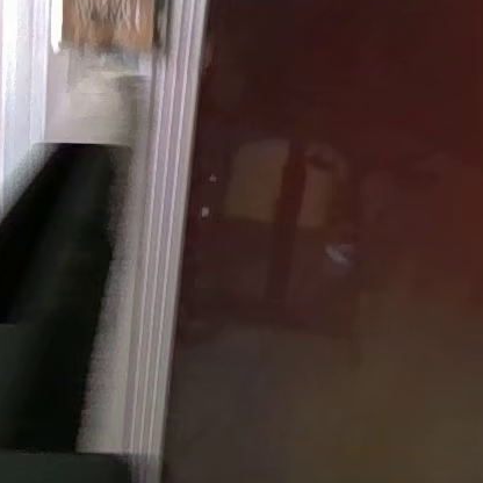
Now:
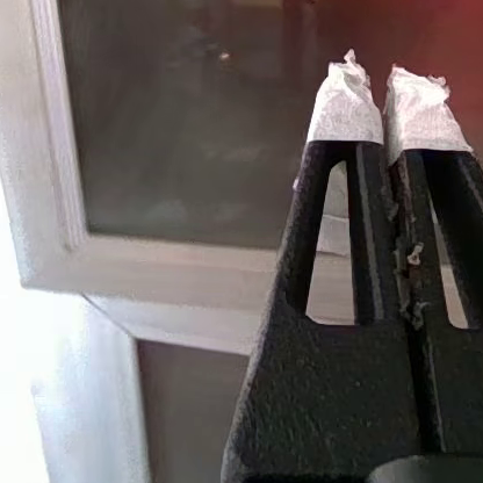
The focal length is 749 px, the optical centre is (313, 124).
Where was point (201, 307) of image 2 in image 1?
out of view
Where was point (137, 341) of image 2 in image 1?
out of view
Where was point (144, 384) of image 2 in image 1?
out of view
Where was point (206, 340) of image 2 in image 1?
out of view
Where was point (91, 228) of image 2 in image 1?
out of view
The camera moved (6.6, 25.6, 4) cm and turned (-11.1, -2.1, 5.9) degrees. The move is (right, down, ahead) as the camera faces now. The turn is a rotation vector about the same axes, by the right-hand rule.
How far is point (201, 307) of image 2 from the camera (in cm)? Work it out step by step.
Match in image 1: out of view, so can't triangulate
Depth ≈ 38.0 cm
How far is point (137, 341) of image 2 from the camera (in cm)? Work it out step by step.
Match in image 1: out of view, so can't triangulate
Depth ≈ 40.0 cm
